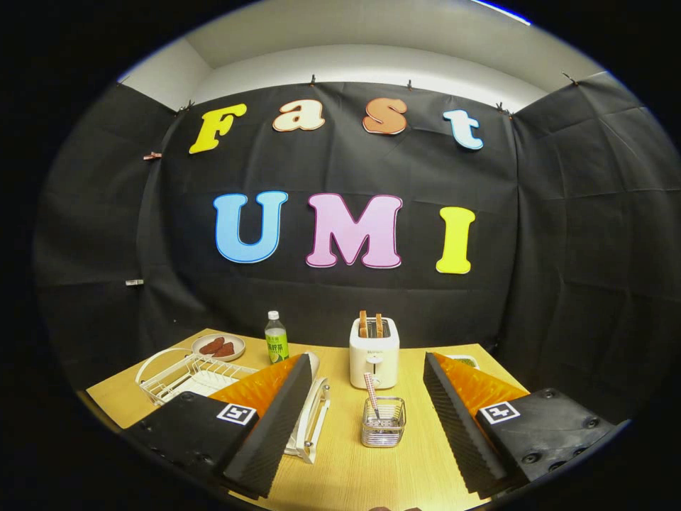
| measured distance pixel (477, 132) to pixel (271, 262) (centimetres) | 112.6 |
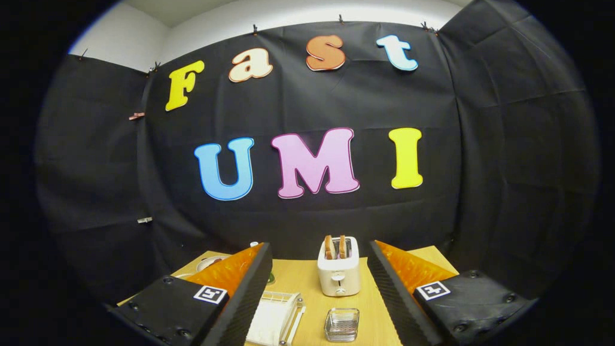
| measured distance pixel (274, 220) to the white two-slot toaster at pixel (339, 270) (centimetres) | 44.0 |
